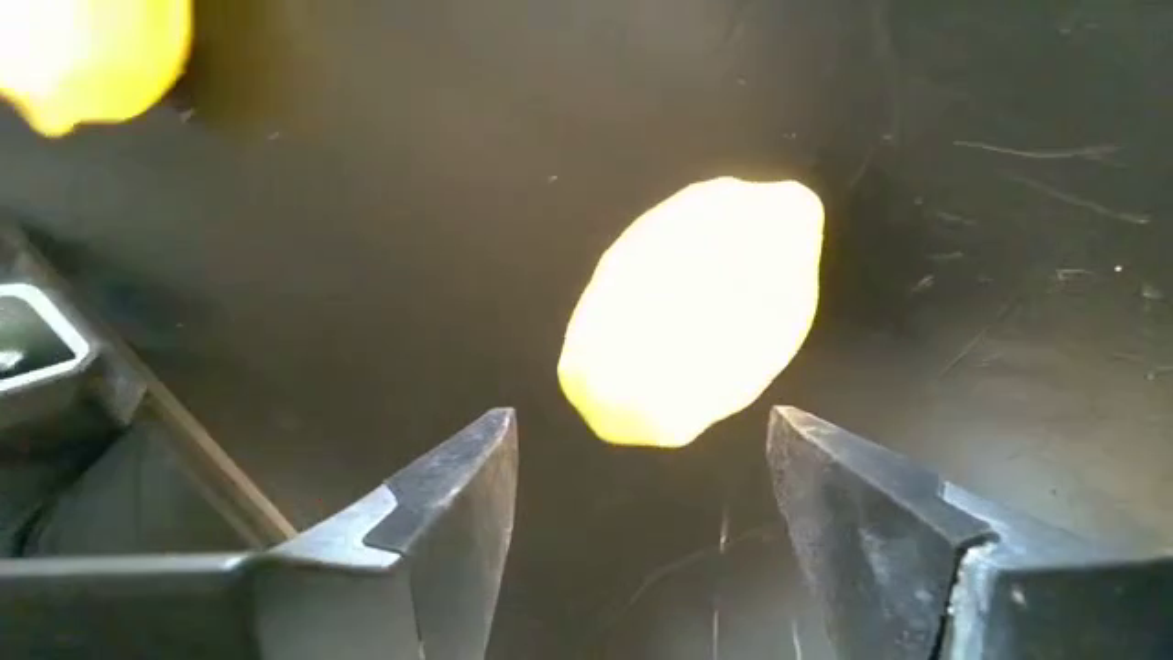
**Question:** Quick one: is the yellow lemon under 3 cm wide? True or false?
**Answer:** false

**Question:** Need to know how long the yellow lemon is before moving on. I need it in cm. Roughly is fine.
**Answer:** 8 cm

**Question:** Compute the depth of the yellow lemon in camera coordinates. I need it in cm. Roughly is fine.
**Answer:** 13 cm

